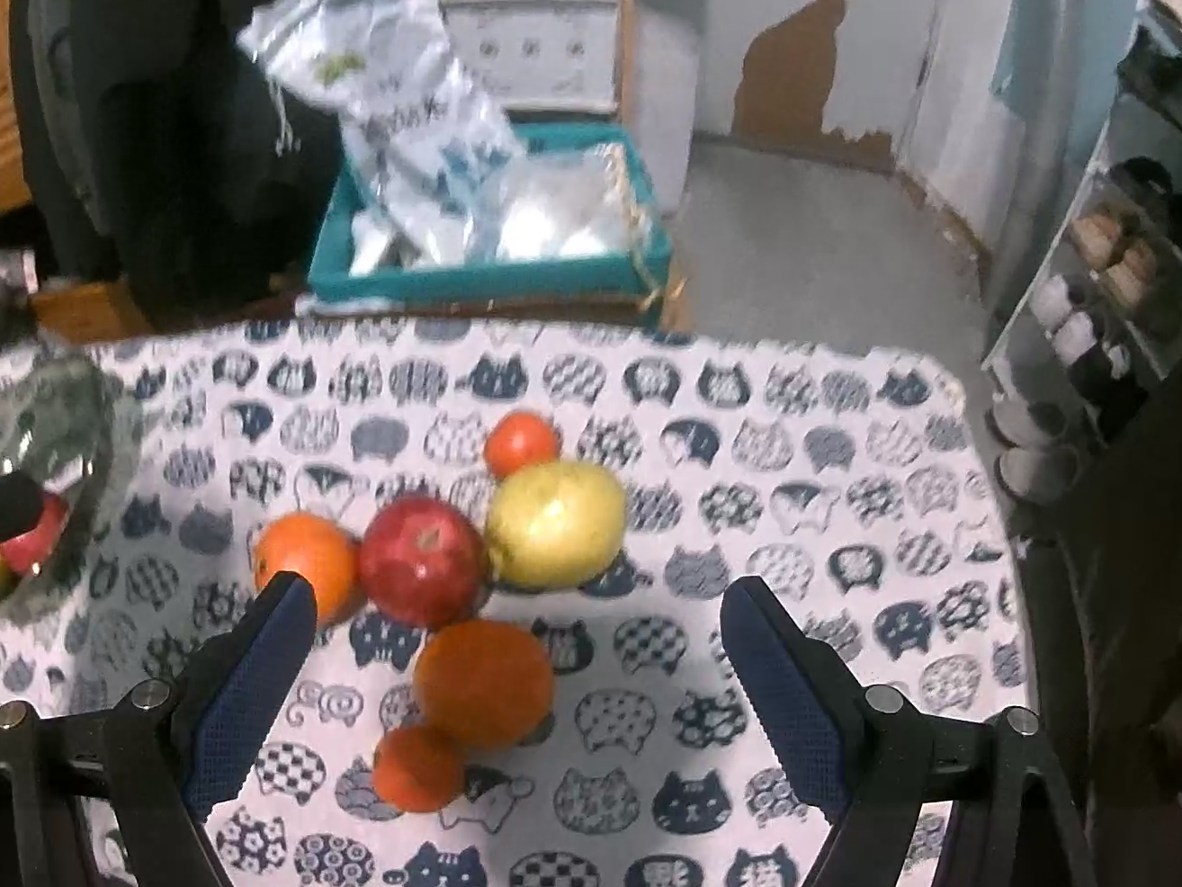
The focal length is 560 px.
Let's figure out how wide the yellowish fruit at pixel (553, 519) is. 71 mm
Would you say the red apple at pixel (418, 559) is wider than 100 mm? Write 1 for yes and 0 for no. 0
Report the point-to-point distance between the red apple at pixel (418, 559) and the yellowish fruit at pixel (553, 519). 68 mm
